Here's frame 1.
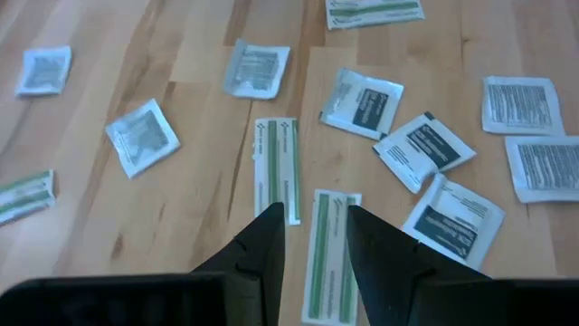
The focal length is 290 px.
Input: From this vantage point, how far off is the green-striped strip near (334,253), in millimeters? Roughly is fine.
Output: 203
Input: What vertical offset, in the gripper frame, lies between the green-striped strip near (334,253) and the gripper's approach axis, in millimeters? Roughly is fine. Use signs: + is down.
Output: 71
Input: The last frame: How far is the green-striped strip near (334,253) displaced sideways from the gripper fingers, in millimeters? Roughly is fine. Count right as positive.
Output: 19
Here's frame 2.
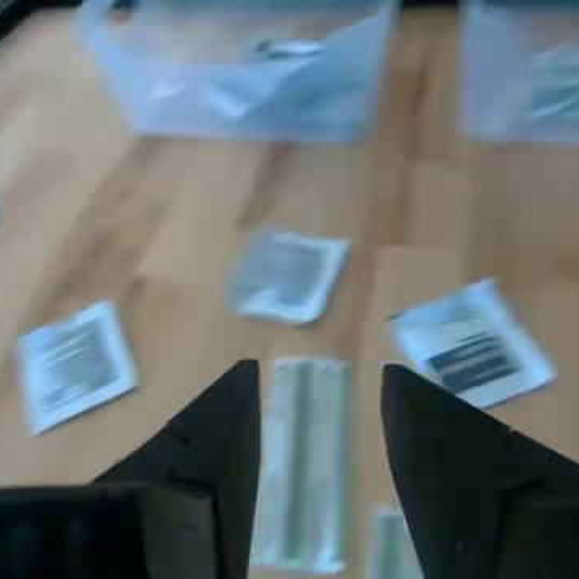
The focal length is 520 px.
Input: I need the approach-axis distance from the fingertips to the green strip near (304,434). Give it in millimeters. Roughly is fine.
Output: 93
